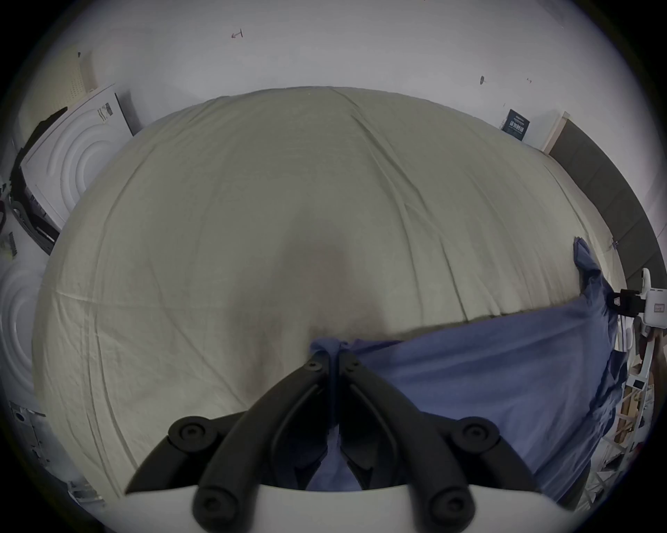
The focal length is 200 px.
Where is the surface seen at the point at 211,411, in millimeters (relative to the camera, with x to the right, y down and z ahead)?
(-84, 99, 94)

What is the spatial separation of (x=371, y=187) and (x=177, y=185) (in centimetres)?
24.8

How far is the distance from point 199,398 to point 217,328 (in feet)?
0.183

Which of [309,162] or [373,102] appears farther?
[373,102]

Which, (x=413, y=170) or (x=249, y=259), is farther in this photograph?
(x=413, y=170)

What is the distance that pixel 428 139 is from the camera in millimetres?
272

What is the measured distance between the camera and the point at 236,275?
0.463 feet

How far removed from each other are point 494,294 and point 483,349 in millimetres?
52

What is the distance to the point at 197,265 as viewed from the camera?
143 mm

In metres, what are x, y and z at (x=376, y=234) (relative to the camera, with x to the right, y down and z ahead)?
(0.036, -0.028, 0.162)

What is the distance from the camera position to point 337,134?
251mm

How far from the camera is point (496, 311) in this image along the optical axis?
13.3cm

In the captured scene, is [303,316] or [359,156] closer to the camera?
[303,316]

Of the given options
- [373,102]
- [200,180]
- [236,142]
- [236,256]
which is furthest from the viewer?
[373,102]

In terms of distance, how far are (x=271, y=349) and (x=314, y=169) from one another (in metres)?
0.185

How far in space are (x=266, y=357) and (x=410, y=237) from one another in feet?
0.481

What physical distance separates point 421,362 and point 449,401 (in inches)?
1.87

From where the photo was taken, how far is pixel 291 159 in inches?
8.34

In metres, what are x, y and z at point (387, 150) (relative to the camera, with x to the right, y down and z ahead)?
(0.074, -0.159, 0.232)

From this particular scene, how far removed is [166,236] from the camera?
0.513ft

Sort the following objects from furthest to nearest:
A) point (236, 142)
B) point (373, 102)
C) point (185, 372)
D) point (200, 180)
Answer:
point (373, 102)
point (236, 142)
point (200, 180)
point (185, 372)

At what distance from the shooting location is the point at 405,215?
174 mm

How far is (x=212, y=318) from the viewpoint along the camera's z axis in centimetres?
12.4
